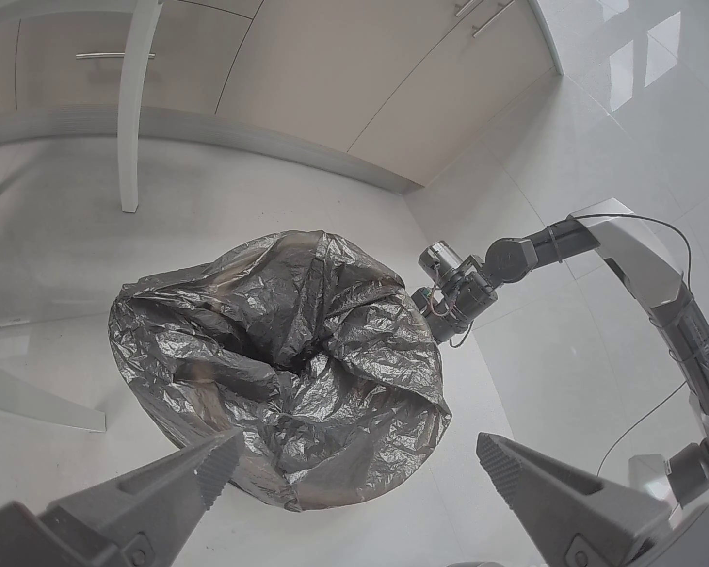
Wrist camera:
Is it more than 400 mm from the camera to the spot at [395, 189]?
Yes
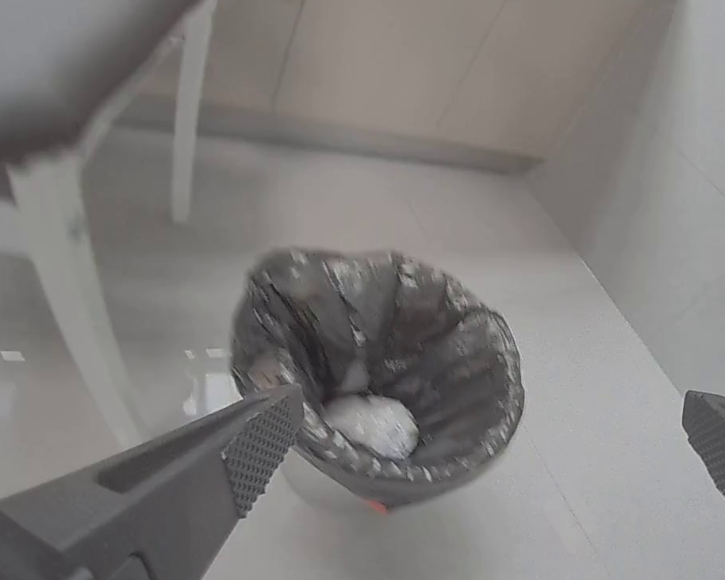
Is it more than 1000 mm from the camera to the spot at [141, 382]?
No
